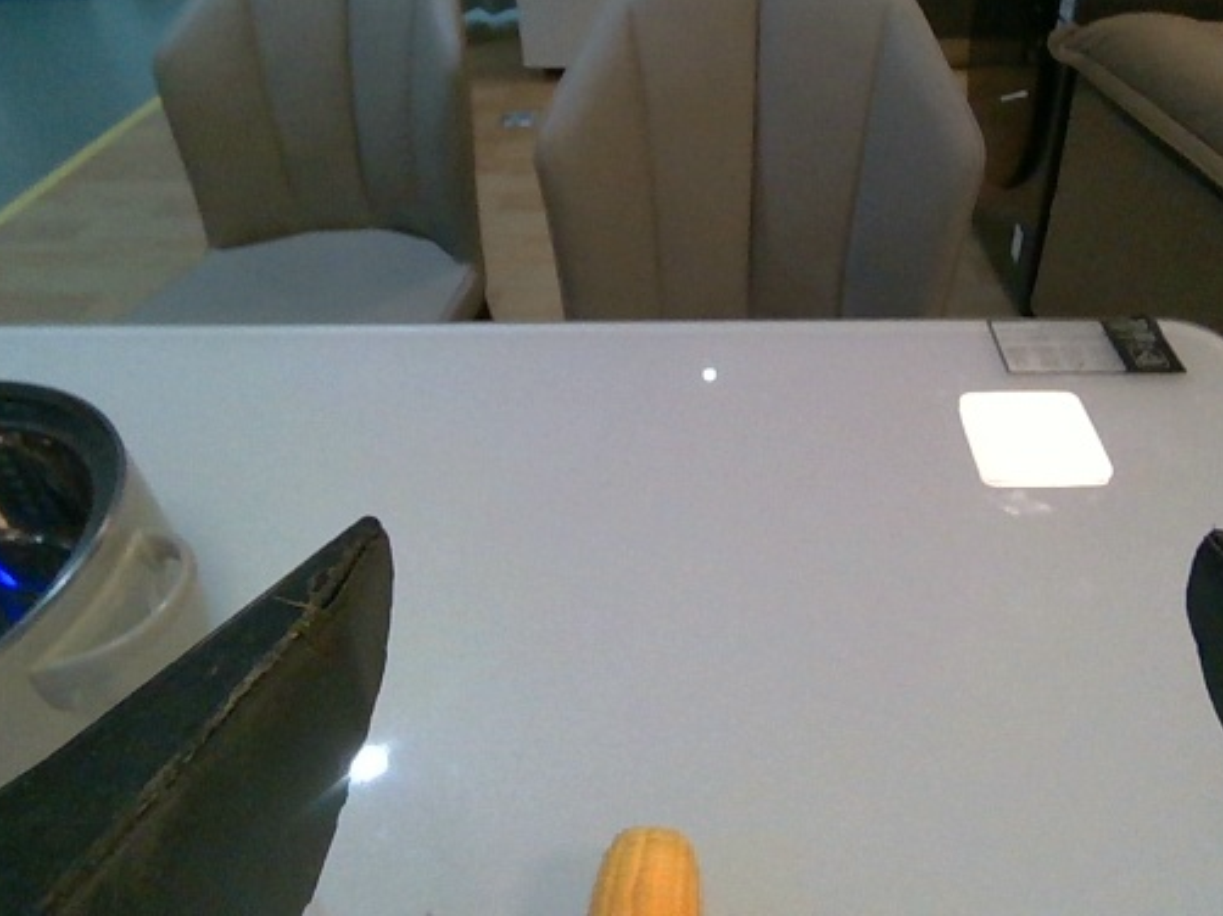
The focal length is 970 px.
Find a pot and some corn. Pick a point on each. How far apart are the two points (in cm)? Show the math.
Pot: pixel (62, 576), depth ≈ 37.5 cm
Corn: pixel (646, 878), depth ≈ 36.0 cm
Gap across the image ≈ 25.4 cm
Depth gap = 37.5 - 36.0 = 1.5 cm
Straight-line distance = √(gap across the image² + depth gap²) = √(25.4² + 1.5²) = 25.4 cm
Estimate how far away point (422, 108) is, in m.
1.37
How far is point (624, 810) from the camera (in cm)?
44.8
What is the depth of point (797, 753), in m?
0.47
